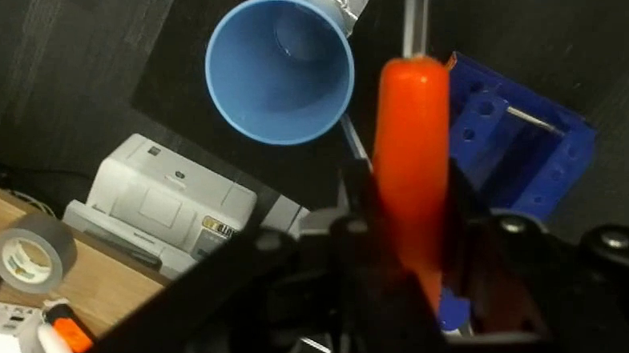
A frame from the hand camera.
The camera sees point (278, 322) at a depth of 11.9 cm.
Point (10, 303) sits 99.4 cm from the camera.
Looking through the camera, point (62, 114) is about 150.2 cm away.
